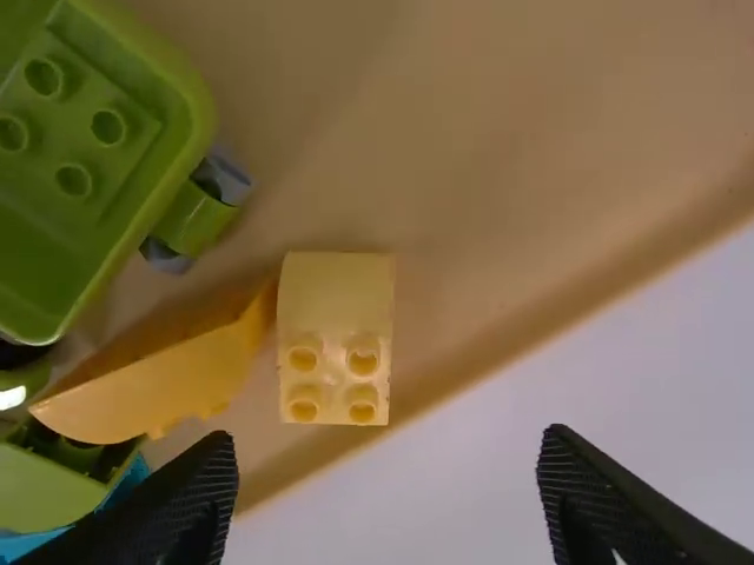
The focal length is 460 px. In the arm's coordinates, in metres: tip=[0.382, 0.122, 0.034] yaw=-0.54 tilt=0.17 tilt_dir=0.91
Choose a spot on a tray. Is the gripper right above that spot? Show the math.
Tray: pixel (540, 152)
Going straight down, the gripper lands at: (386, 374)
Offset right in the picture ~ 0.044 m
Offset up in the picture ~ 0.060 m
Picture right, in the arm's axes = (cos(yaw), sin(yaw)) = (cos(-0.54), sin(-0.54)) = (0.858, -0.514)
Picture up, in the arm's axes = (-sin(yaw), cos(yaw)) = (0.514, 0.858)
Move = offset right * picture right + offset up * picture up = 0.044 * (0.858, -0.514) + 0.060 * (0.514, 0.858) = (0.069, 0.029) m
Goal = tip + move = (0.382, 0.122) + (0.069, 0.029) = (0.451, 0.151) m
Distance to move = sqrt(0.069**2 + 0.029**2) = 0.075 m
Lined up (within 0.02 m)? 0.075 >= 0.02, so no
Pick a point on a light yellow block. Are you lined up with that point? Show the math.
Light yellow block: pixel (333, 294)
Going straight down, the gripper lands at: (386, 374)
Offset right in the picture ~ -0.014 m
Offset up in the picture ~ 0.023 m
Picture right, in the arm's axes = (cos(yaw), sin(yaw)) = (cos(-0.54), sin(-0.54)) = (0.858, -0.514)
Picture up, in the arm's axes = (-sin(yaw), cos(yaw)) = (0.514, 0.858)
Move = offset right * picture right + offset up * picture up = -0.014 * (0.858, -0.514) + 0.023 * (0.514, 0.858) = (0.000, 0.027) m
Goal = tip + move = (0.382, 0.122) + (0.000, 0.027) = (0.382, 0.149) m
Distance to move = sqrt(0.000**2 + 0.027**2) = 0.027 m
Lined up (within 0.02 m)? 0.027 >= 0.02, so no
